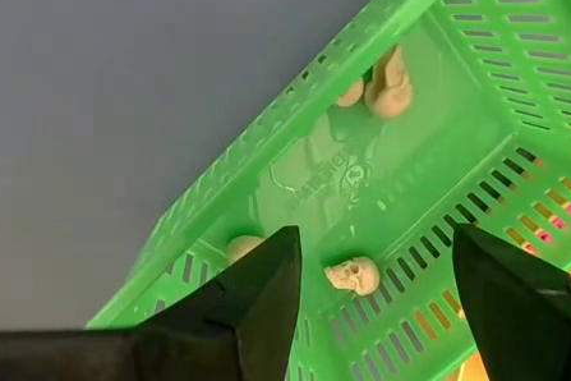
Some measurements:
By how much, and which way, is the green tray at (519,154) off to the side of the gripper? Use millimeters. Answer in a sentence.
The left/right gap between the gripper fingers and the green tray measures 67 millimetres right.
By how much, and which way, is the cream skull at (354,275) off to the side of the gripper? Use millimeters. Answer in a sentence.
The left/right gap between the gripper fingers and the cream skull at (354,275) measures 3 millimetres left.
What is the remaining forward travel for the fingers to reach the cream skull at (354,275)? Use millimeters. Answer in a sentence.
The cream skull at (354,275) lies ahead of the gripper tips, along the gripper axis, by 54 millimetres.
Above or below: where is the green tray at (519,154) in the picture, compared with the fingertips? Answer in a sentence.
The green tray at (519,154) appears above the fingertips in the picture.
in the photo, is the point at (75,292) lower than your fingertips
Yes.
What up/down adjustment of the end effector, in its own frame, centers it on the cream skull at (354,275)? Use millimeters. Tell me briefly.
Go 42 millimetres down.
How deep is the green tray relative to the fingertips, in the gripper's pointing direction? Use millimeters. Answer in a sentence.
Depth-wise, along the approach, the green tray lies in front of the fingers by 74 millimetres.
